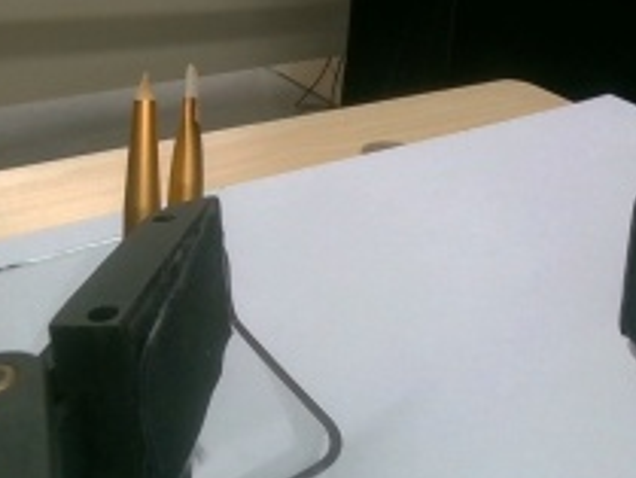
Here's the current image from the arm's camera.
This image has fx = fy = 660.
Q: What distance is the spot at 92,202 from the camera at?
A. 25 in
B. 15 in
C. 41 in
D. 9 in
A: B
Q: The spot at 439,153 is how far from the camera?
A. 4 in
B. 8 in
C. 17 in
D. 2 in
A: C
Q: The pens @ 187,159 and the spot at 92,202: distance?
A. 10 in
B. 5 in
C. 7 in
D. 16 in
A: A
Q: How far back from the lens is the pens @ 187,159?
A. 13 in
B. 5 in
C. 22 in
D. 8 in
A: B
